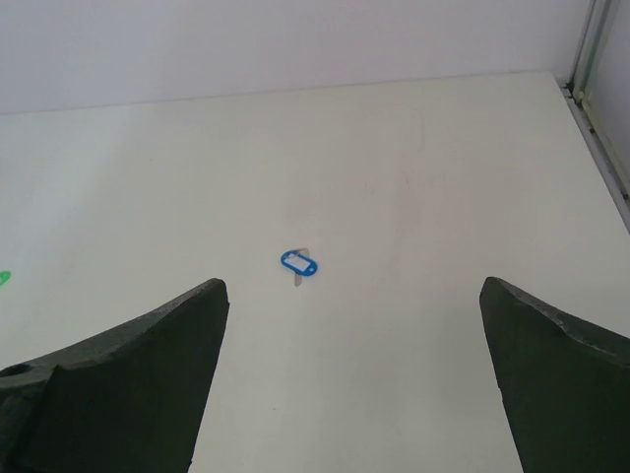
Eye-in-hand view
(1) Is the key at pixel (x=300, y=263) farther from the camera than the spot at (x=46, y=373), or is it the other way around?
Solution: The key at pixel (x=300, y=263).
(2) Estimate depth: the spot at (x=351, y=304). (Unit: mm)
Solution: Roughly 452 millimeters.
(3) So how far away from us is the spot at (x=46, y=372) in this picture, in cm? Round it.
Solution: Roughly 7 centimeters.
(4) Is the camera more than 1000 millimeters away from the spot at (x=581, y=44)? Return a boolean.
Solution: False
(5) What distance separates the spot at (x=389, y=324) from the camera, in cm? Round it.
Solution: Roughly 43 centimeters.
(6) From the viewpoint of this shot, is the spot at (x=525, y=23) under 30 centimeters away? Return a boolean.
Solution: False
